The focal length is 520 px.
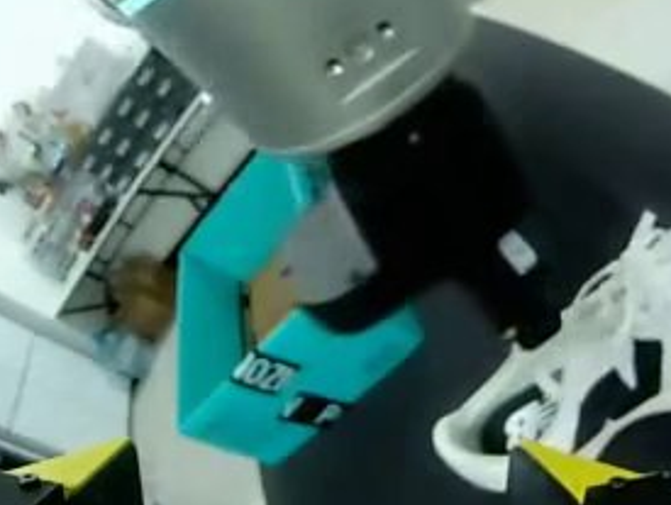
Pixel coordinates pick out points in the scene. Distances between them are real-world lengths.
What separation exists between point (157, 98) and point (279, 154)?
2.83 m

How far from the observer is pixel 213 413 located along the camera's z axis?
1.876 feet

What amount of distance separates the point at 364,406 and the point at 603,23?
1.82 meters

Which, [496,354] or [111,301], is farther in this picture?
[111,301]

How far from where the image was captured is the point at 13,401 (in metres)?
2.50

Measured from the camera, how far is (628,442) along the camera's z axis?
0.35 m

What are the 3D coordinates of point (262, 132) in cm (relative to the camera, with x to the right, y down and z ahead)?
(-2.3, -3.7, 15.7)

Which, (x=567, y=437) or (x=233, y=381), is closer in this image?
(x=567, y=437)

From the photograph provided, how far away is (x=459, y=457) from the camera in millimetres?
348

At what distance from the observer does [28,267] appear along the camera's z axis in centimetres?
320.8

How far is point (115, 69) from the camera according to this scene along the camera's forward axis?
258.4cm

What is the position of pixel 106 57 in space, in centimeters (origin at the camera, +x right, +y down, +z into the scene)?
(-127.8, -109.4, 253.5)

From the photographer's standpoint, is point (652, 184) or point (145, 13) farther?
point (652, 184)

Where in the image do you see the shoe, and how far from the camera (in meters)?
[623,340], 0.317 meters

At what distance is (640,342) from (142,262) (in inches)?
141.93

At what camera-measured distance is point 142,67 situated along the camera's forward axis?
2.56m

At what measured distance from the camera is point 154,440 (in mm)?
2708

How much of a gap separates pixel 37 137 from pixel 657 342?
3556 millimetres
